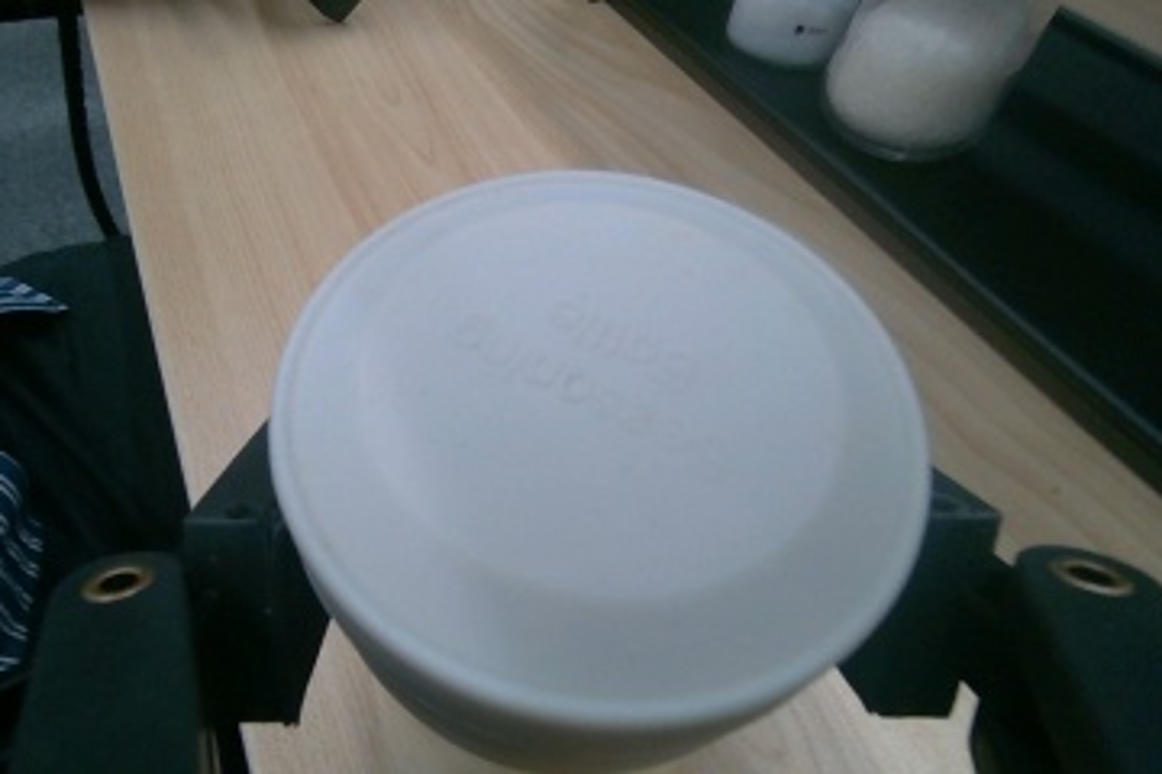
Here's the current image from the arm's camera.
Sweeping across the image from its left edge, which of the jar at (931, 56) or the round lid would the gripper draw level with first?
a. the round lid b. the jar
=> a. the round lid
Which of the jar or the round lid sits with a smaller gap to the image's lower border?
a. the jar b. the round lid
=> b. the round lid
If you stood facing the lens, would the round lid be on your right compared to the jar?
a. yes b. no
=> a. yes
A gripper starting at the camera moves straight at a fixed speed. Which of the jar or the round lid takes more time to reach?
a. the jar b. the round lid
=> a. the jar
